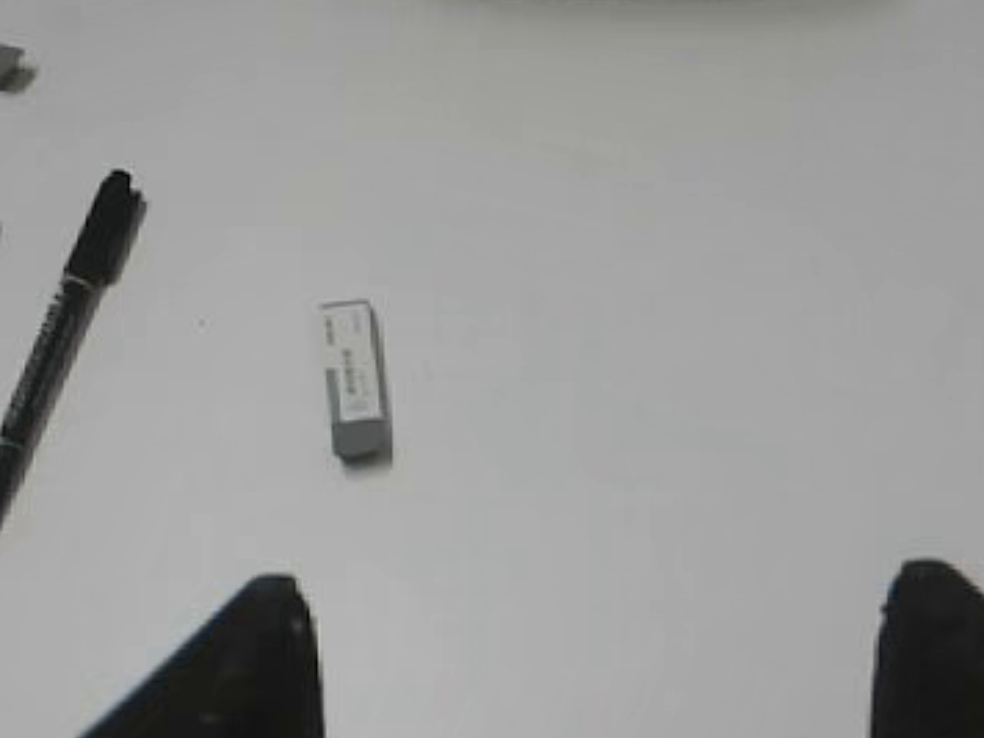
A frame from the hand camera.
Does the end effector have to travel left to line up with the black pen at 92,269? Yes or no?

Yes.

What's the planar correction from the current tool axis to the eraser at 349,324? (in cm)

7.4 cm left; 8.1 cm down.

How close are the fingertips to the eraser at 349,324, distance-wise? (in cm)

~31.7 cm.

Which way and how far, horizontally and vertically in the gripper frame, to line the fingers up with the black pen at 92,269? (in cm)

15.9 cm left; 7.1 cm down.

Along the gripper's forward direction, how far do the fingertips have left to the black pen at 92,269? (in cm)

~32.2 cm.

